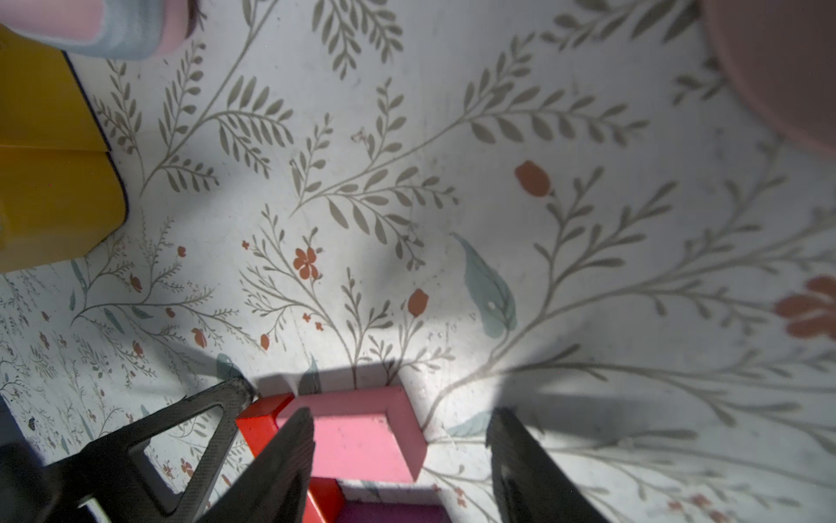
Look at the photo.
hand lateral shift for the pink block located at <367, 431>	1.5 cm to the left.
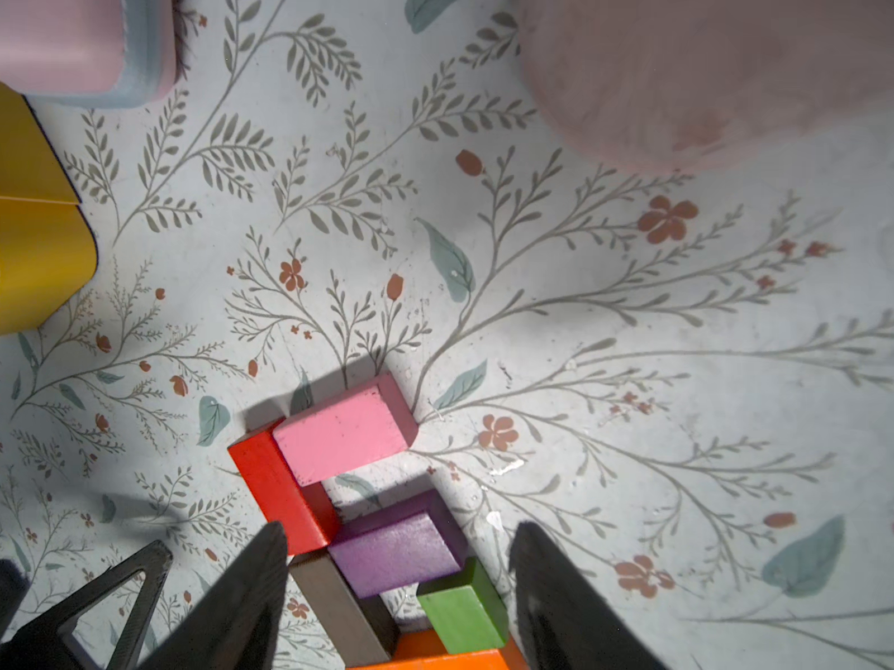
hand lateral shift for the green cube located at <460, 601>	2.3 cm to the right.
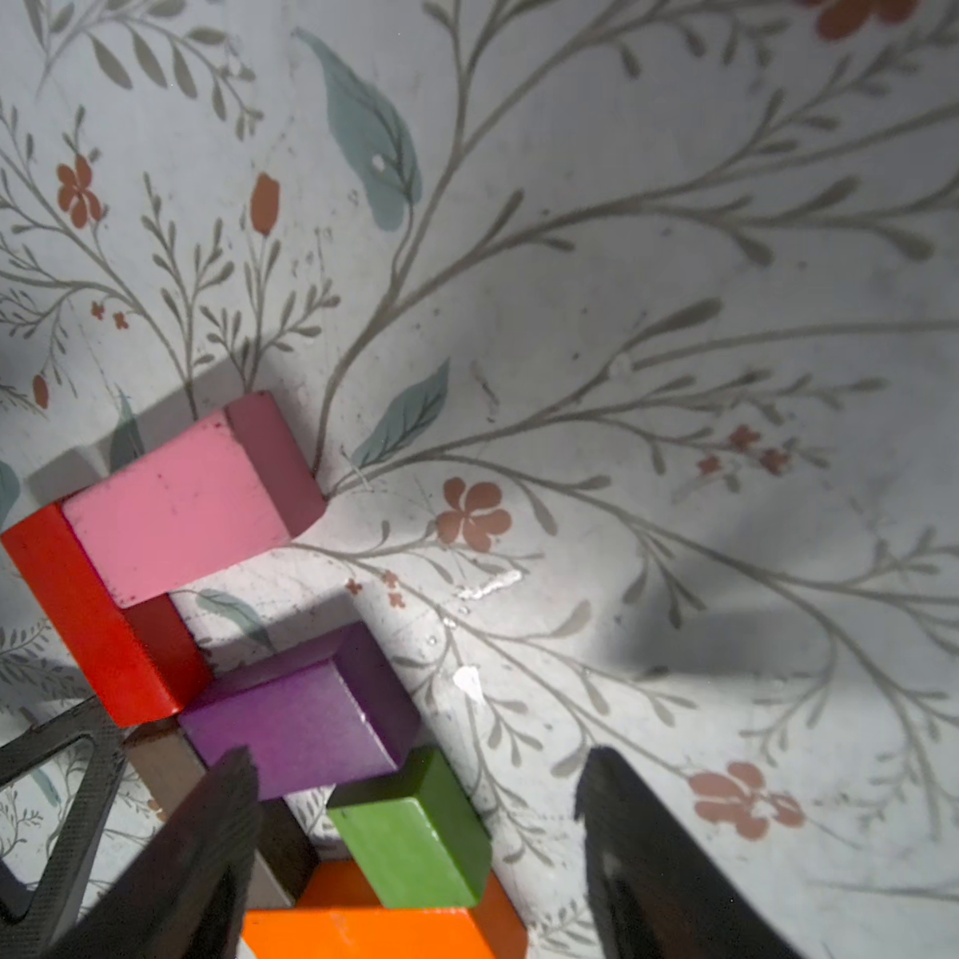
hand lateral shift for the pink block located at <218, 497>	4.4 cm to the left.
